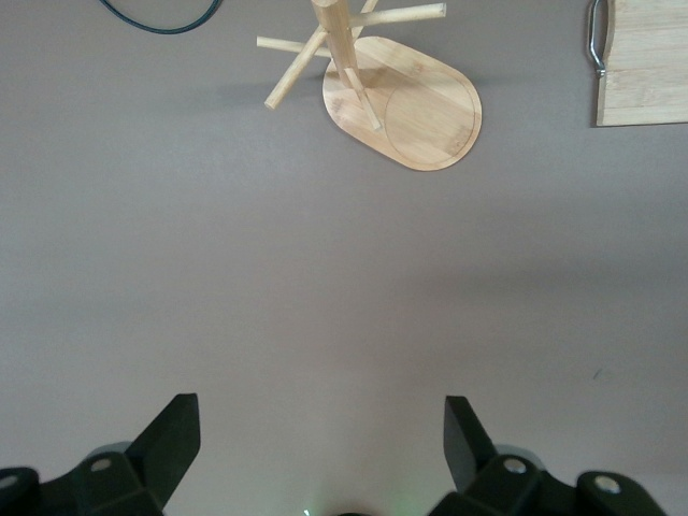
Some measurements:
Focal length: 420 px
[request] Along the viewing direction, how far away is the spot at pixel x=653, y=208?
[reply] 56.8cm or so.
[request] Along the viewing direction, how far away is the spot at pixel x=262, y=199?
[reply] 59.6cm or so.
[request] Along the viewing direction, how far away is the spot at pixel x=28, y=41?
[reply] 56.8cm or so.
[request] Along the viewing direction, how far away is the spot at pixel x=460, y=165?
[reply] 57.2cm or so.
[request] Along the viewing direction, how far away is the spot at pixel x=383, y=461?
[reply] 67.5cm or so.
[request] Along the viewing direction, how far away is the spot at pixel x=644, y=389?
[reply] 62.3cm or so.
